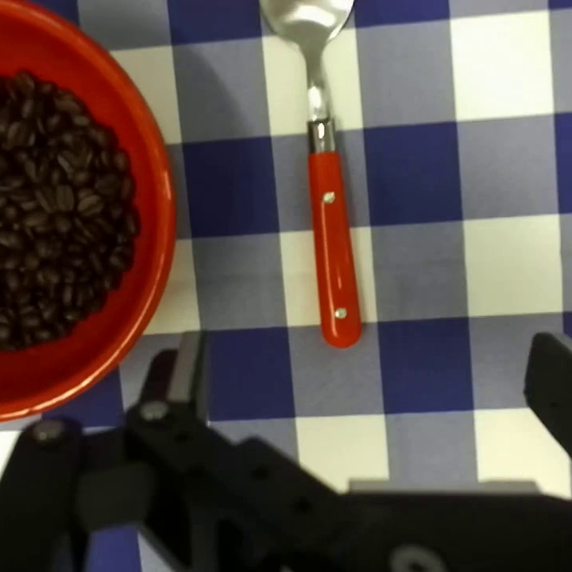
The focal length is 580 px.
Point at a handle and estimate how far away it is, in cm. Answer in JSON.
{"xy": [331, 233], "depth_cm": 25.0}
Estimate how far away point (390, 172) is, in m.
0.26
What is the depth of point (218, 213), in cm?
26.3
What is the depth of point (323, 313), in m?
0.26
